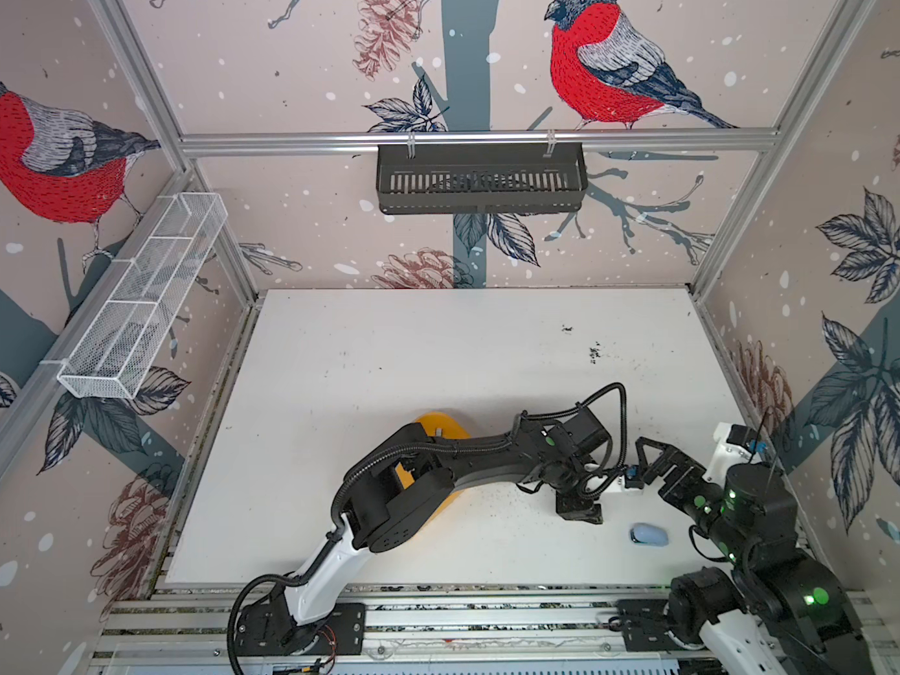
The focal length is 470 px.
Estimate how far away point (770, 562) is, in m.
0.533
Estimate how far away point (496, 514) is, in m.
0.869
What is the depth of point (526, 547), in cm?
83.9
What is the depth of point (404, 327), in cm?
115.9
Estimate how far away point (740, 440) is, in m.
0.631
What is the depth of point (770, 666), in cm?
58.3
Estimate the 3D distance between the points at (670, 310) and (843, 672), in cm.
84.9
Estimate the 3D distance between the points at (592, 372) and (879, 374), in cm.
49.4
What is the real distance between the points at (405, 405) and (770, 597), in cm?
69.5
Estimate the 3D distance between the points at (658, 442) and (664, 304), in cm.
62.6
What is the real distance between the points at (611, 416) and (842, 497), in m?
0.440
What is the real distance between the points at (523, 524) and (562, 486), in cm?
15.8
